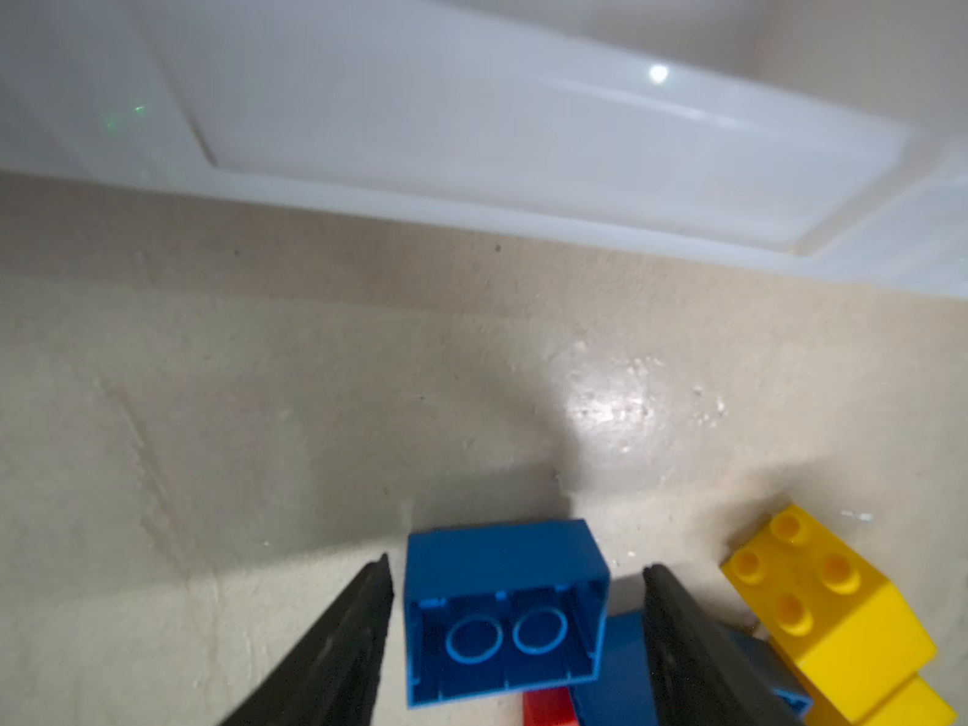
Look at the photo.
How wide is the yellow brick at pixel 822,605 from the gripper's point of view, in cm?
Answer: 3.2cm
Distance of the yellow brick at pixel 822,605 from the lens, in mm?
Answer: 110mm
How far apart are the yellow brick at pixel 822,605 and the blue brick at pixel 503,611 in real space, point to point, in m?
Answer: 0.086m
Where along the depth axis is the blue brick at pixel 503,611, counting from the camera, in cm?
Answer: 9.9cm
